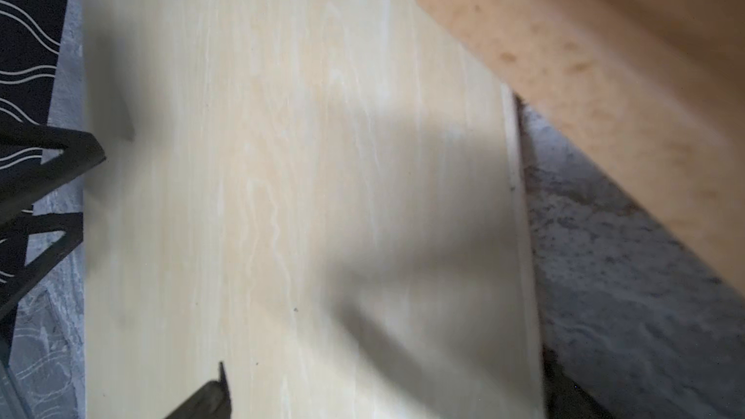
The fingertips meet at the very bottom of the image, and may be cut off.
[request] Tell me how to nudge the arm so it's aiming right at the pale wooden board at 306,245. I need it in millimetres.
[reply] 35 millimetres to the left, 19 millimetres up.
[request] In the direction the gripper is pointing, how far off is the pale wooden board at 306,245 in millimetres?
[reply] 49 millimetres.
